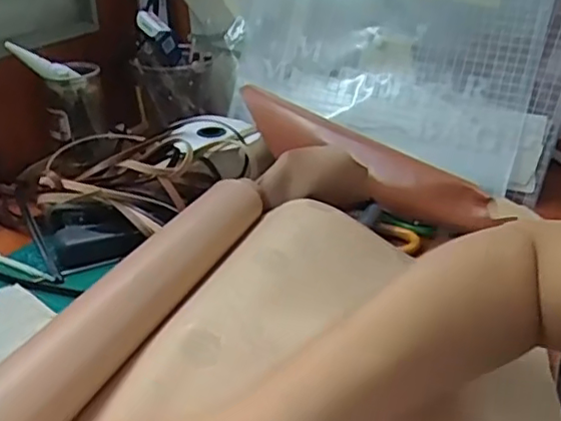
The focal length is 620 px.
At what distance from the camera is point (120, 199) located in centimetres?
55.7

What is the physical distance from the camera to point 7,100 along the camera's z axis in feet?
2.197

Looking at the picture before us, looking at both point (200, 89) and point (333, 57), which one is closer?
point (333, 57)

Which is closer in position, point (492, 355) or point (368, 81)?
point (492, 355)

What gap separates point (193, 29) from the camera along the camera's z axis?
2.726 feet

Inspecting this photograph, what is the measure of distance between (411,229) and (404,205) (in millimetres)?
24

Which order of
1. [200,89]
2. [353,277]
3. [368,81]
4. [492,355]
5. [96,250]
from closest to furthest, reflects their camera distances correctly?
1. [492,355]
2. [353,277]
3. [96,250]
4. [368,81]
5. [200,89]

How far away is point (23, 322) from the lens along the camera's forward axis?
464mm

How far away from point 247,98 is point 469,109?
0.229 meters

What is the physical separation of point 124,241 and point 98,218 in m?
0.047

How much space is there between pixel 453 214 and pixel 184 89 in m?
0.378

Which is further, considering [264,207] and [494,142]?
[494,142]

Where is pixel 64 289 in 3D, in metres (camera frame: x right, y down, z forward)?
(-0.179, 0.065, 0.505)

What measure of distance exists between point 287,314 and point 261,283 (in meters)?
0.035

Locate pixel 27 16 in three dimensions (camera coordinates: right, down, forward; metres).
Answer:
(-0.285, -0.218, 0.685)

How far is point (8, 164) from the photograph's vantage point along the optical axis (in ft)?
2.285

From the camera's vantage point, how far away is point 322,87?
2.285 ft

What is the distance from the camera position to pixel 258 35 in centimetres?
74.2

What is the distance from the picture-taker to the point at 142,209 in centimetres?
55.9

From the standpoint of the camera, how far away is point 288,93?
0.706 metres

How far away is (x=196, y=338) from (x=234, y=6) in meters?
0.504

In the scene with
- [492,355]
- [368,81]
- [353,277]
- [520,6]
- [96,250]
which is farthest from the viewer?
[368,81]

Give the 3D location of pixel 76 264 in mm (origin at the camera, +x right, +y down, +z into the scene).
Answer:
(-176, 46, 529)
